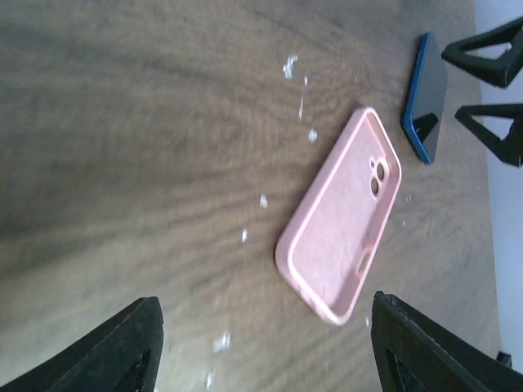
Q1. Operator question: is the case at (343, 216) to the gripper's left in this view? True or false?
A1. False.

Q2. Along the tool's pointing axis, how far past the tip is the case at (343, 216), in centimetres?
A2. 12.9 cm.

